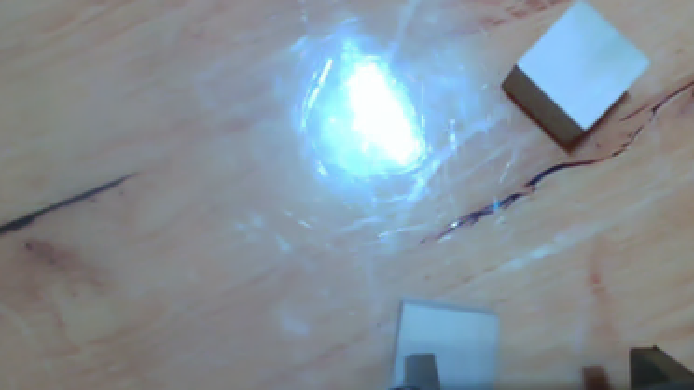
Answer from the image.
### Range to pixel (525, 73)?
~0.255m.

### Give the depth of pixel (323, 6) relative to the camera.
~0.289m.

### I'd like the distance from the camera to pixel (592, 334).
~0.277m.

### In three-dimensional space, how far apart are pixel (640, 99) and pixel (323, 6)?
~0.113m.

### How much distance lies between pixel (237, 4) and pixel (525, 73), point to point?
~0.103m.

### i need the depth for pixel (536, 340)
~0.277m.

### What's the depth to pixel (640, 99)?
~0.282m.

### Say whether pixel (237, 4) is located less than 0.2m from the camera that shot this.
No.

